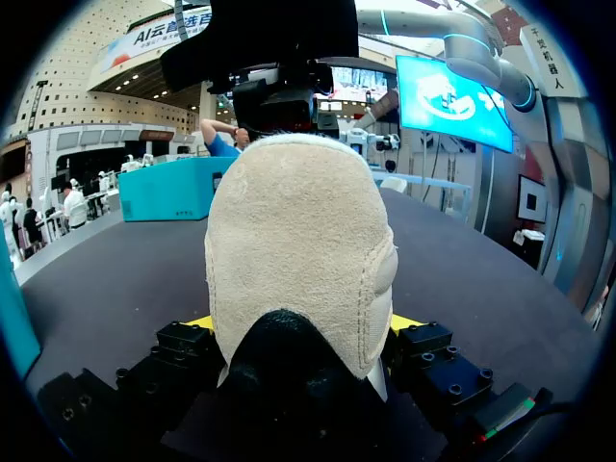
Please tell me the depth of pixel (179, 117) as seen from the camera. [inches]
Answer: 216.4 inches
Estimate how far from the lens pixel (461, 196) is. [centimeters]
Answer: 213.9 centimeters
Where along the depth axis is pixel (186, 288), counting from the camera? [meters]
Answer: 0.179 meters
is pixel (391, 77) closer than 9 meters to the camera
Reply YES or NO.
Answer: YES
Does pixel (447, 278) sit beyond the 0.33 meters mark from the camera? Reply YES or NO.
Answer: NO
